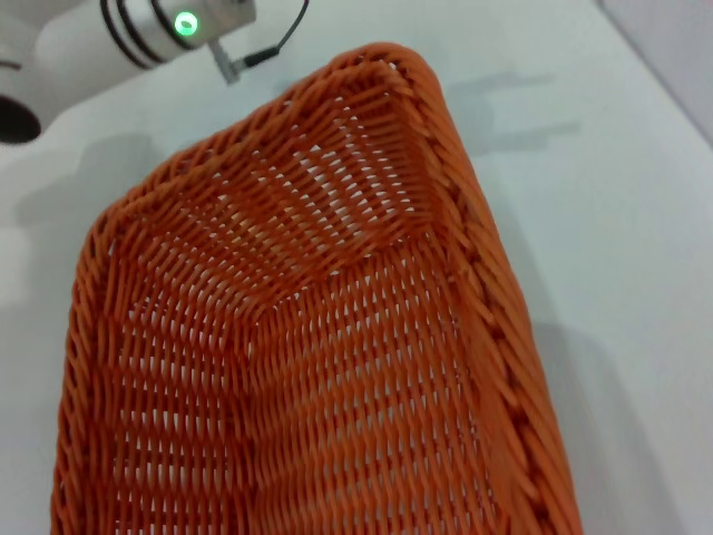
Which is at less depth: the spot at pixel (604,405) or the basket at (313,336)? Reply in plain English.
The spot at pixel (604,405).
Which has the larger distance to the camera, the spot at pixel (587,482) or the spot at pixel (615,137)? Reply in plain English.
I'd go with the spot at pixel (615,137).
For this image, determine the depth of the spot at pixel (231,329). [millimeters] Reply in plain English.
Its depth is about 443 millimeters.
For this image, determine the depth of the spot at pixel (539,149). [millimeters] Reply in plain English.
Close to 460 millimeters.
